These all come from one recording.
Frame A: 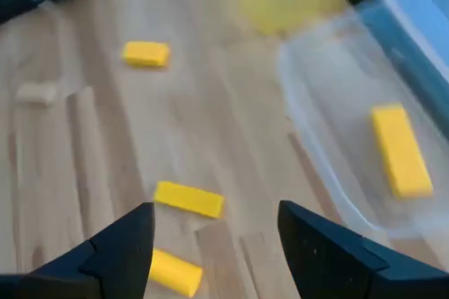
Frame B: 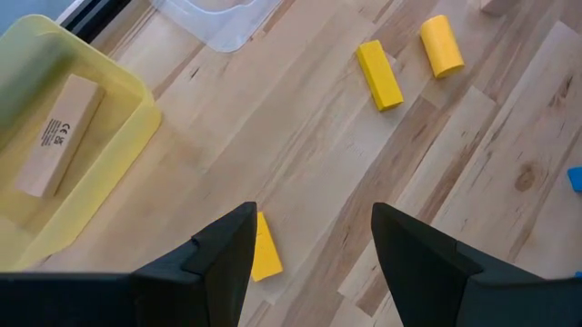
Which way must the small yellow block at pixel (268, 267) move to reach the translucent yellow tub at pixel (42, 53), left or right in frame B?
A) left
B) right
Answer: A
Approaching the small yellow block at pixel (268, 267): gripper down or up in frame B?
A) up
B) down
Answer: B
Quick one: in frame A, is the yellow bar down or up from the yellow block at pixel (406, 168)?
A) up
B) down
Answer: B
